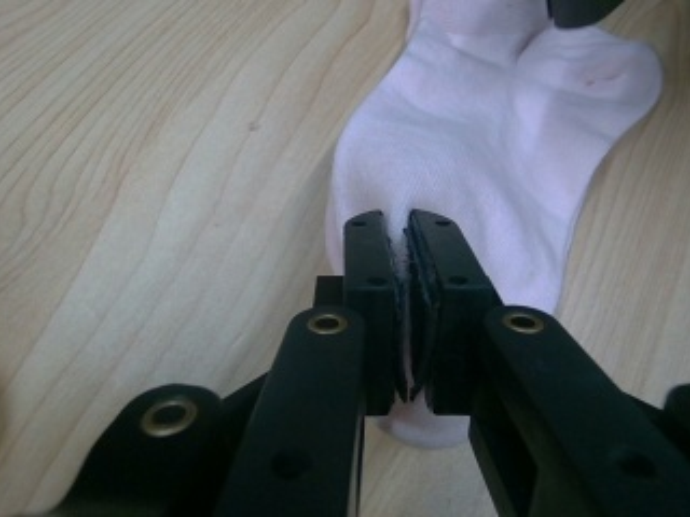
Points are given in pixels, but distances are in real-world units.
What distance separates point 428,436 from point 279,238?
0.074 m

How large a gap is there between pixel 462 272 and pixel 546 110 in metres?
0.123

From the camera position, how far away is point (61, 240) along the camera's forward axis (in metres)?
0.147

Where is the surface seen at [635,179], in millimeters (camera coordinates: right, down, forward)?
(107, -29, 167)

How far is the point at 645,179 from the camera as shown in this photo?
0.550 ft

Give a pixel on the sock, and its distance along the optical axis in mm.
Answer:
[488, 130], 166 mm

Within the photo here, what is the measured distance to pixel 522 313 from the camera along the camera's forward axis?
75mm

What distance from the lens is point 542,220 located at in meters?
0.156

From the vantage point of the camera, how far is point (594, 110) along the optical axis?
177 mm

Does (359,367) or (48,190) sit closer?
(359,367)

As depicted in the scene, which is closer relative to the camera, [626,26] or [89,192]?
[89,192]

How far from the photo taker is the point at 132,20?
187mm

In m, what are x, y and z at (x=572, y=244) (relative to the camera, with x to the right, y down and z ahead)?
(0.077, -0.005, 0.154)

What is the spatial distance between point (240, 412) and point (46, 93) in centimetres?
15.9

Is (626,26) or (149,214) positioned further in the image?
(626,26)

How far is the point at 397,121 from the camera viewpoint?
15.6cm

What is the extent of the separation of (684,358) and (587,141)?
0.083 m

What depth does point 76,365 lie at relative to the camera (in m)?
0.132
